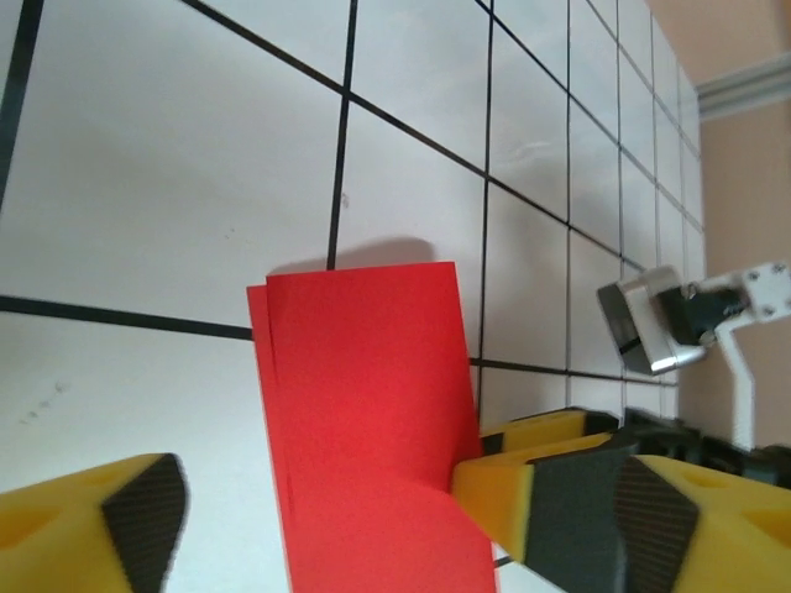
**Question:** How far is the red paper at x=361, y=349 from my fingertips? No need to be exact.
**Answer:** Approx. 0.09 m

